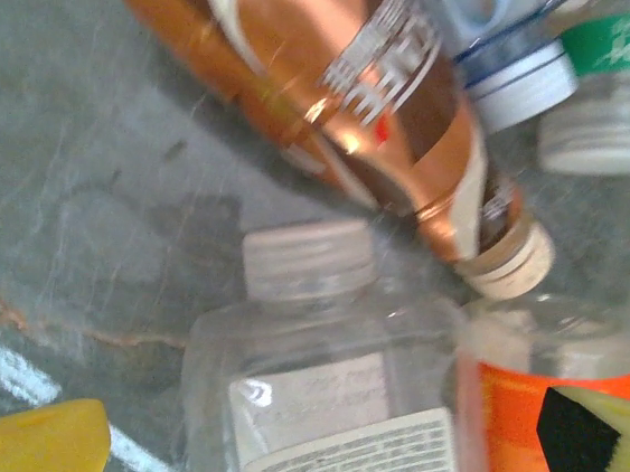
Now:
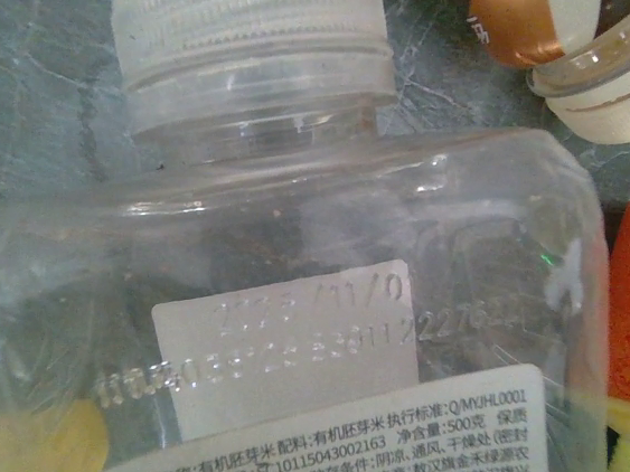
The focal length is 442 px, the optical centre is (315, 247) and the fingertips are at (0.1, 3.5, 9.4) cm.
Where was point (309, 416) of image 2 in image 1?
[340, 435]
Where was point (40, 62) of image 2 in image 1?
[181, 248]
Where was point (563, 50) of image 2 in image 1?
[465, 258]
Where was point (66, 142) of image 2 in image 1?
[186, 289]
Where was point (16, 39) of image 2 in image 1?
[170, 238]
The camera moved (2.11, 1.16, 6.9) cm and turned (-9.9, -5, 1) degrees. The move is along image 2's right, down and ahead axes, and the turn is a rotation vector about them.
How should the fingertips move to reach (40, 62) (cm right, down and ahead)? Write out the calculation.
In image 1: (181, 248)
Lens distortion: small
With the camera's turn undone = (181, 248) rotated by (9.9, 5, -1) degrees = (220, 174)
Shift in x = 220 - 40 = 180 px
Pixels from centre = 220 - 315 = -95 px
Depth = (focal length * move right - pixels from centre * move ahead) / shift = (442 * 2.11 - (-95) * 6.9) / 180 = (932.62 - (-655.5)) / 180 = 1588.12 / 180 = 8.8 cm
Right of the camera = (x - centre x) * depth / focal length = (40 - 315) * 8.8 / 442 = -5.5 cm
Down from the camera = (y - centre y) * depth / focal length = (62 - 247) * 8.8 / 442 = -3.7 cm
Offset = (right, down, depth) - fingertips = (-5.5, -3.7, 8.8) - (0.1, 3.5, 9.4) = (-5.6, -7.2, -0.6) cm
Between the fingers? no
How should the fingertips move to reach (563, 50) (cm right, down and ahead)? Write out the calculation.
In image 1: (465, 258)
Lens distortion: small
With the camera's turn undone = (465, 258) rotated by (9.9, 5, -1) degrees = (511, 177)
Shift in y = 177 - 50 = 127 px
Pixels from centre = 177 - 247 = -70 px
Depth = (focal length * move down - pixels from centre * move ahead) / shift = (442 * 1.16 - (-70) * 6.9) / 127 = (512.72 - (-483)) / 127 = 995.72 / 127 = 7.8 cm
Right of the camera = (x - centre x) * depth / focal length = (563 - 315) * 7.8 / 442 = 4.4 cm
Down from the camera = (y - centre y) * depth / focal length = (50 - 247) * 7.8 / 442 = -3.5 cm
Offset = (right, down, depth) - fingertips = (4.4, -3.5, 7.8) - (0.1, 3.5, 9.4) = (4.3, -7.0, -1.6) cm
Between the fingers? no
